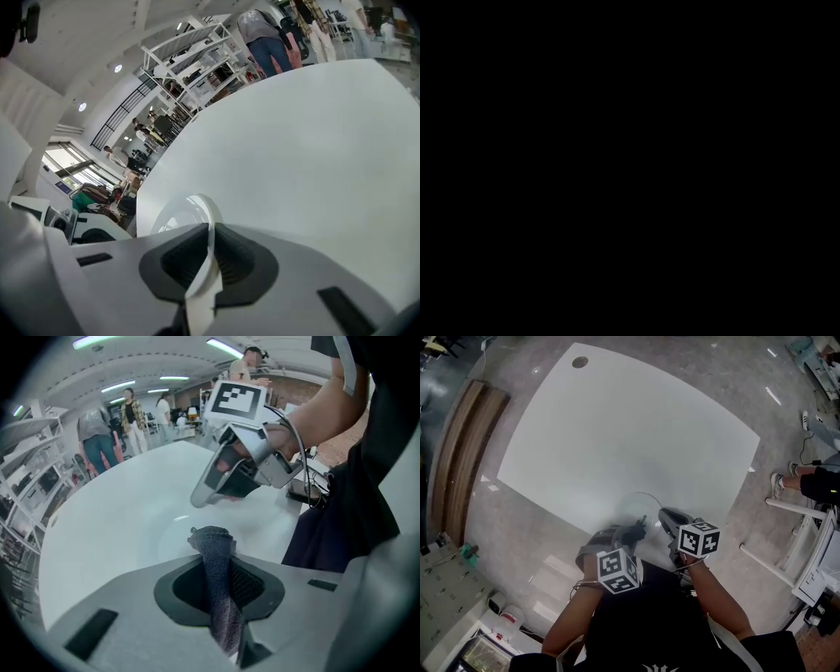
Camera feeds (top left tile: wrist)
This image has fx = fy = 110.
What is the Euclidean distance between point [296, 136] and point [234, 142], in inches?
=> 4.5
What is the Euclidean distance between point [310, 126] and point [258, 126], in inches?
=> 3.6
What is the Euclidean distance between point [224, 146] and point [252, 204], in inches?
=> 5.7
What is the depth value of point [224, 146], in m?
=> 0.232
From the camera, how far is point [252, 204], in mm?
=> 120
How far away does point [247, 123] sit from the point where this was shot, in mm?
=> 223
